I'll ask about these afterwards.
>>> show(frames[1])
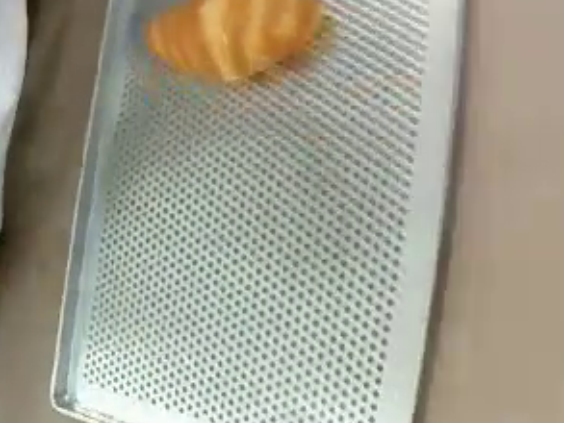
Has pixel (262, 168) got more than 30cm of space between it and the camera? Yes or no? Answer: yes
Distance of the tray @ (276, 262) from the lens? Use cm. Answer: 47.0
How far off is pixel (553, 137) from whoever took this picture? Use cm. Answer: 39.0
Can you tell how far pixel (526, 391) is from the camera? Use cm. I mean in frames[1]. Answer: 37.5
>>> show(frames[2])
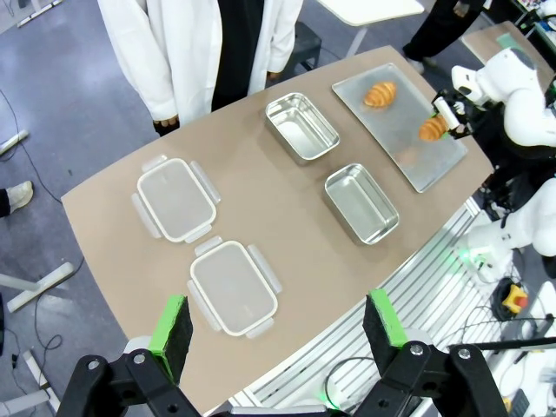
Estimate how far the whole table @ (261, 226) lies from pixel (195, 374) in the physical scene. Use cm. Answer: 35.7
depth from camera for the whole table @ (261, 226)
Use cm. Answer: 70.9
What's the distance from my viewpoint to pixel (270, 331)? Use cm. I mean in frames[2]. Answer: 63.6
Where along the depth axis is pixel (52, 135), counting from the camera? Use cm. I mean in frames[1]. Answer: 61.0
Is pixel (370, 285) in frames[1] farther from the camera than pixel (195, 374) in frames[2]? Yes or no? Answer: no
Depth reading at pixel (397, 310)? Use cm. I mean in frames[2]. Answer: 84.5
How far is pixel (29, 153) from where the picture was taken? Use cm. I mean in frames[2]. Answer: 147.0
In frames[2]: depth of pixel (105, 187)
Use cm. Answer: 67.2
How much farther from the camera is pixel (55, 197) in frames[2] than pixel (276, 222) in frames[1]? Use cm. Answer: 95.3
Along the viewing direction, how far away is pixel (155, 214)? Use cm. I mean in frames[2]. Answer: 67.1
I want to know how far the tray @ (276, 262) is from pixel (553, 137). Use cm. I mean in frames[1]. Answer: 19.9
